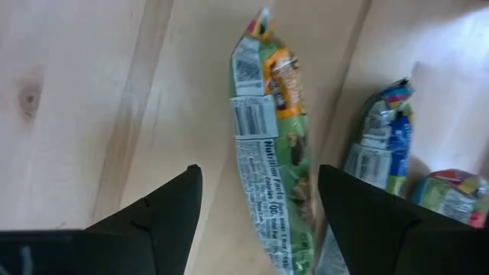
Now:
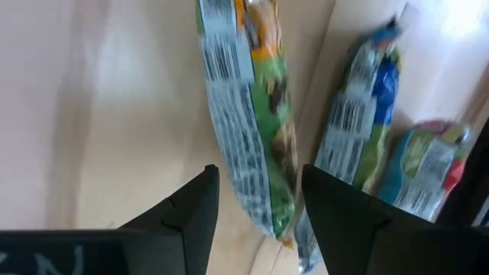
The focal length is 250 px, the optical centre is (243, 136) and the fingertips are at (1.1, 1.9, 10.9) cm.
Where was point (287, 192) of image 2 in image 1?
[307, 236]
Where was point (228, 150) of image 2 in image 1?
[252, 194]
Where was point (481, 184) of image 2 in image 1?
out of view
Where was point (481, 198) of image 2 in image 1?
out of view
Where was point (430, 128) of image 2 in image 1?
[446, 177]
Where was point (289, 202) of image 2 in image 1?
[309, 246]
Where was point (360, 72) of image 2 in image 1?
[374, 126]
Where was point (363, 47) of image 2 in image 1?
[377, 103]
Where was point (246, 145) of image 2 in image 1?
[269, 191]
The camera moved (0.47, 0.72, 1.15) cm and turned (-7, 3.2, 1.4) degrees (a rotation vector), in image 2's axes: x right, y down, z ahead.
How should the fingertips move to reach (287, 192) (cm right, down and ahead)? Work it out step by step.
Same point in image 1: (307, 236)
Lens distortion: small
With the camera's turn undone = (307, 236) rotated by (7, -3.2, -1.4) degrees = (292, 200)
Parallax in y = 200 - 192 = 8 px, too small to triangulate
Depth by eye: about 10.4 cm
Right of the camera = (x - centre x) * depth / focal length = (287 - 243) * 10.4 / 250 = 1.8 cm
Down from the camera = (y - centre y) * depth / focal length = (192 - 136) * 10.4 / 250 = 2.3 cm
Offset = (right, down, depth) - fingertips = (1.8, 2.3, 10.4) - (1.1, 1.9, 10.9) = (0.7, 0.4, -0.5) cm
If I closed now, would that point be between the fingertips? yes
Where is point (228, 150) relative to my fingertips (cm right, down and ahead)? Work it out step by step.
Same point in image 1: (252, 194)
Lens distortion: small, but the parallax is too slight for a reliable depth
Depth by eye: about 10.4 cm
Right of the camera = (x - centre x) * depth / focal length = (228 - 243) * 10.4 / 250 = -0.6 cm
Down from the camera = (y - centre y) * depth / focal length = (150 - 136) * 10.4 / 250 = 0.6 cm
Offset = (right, down, depth) - fingertips = (-0.6, 0.6, 10.4) - (1.1, 1.9, 10.9) = (-1.7, -1.3, -0.5) cm
If I closed now, would that point be between the fingertips? maybe
